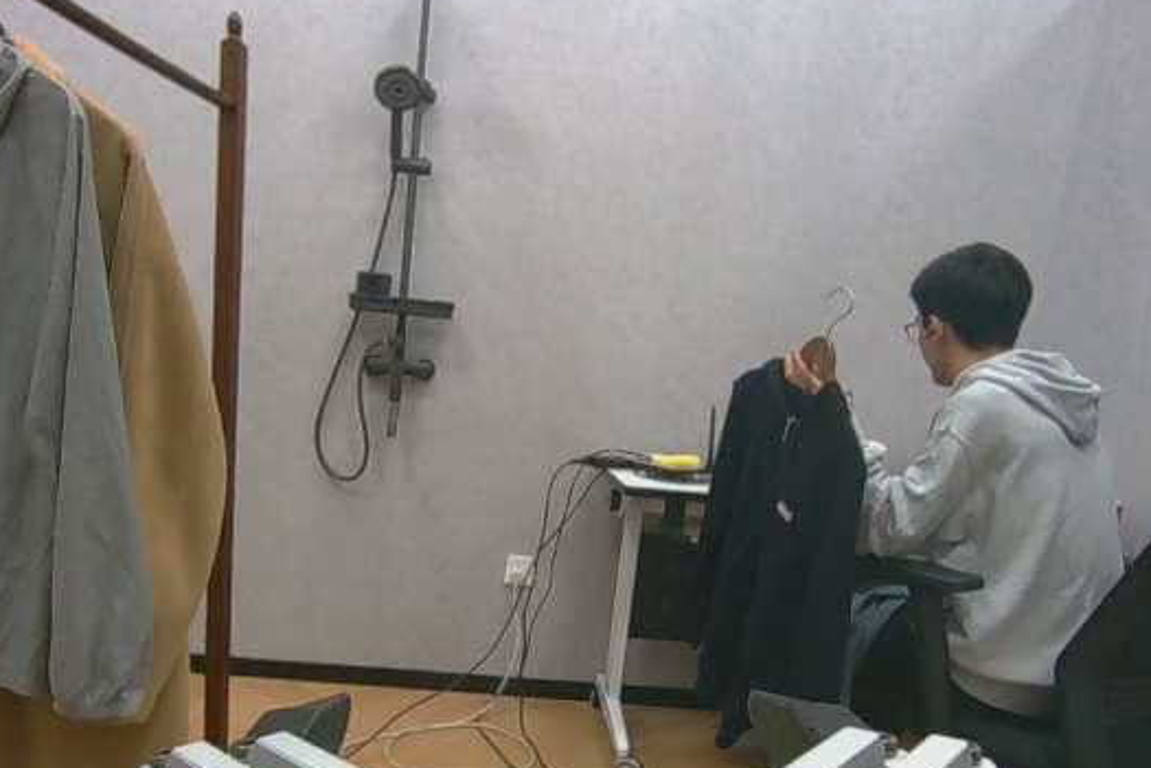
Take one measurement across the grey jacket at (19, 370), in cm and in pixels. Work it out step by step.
Physical span ≈ 68.8 cm
Edge pixels: (0, 28), (38, 694)
Apparent span = √((38 − 0)² + (694 − 28)²) = 667 px
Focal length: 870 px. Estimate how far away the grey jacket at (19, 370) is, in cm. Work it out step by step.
Depth = focal length × physical span / apparent span = 870 × 68.8 / 667 = 89.7 cm
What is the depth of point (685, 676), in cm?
256.4
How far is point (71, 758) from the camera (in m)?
1.018
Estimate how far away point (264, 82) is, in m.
2.235
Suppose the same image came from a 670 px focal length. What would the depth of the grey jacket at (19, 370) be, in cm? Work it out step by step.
Depth = focal length × physical span / apparent span = 670 × 68.8 / 667 = 69.1 cm
